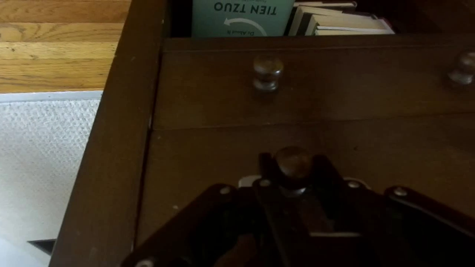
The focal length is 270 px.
Can you estimate how wide the round wooden knob at column 268, row 64 actually is? Give it in cm.
around 2.2 centimetres
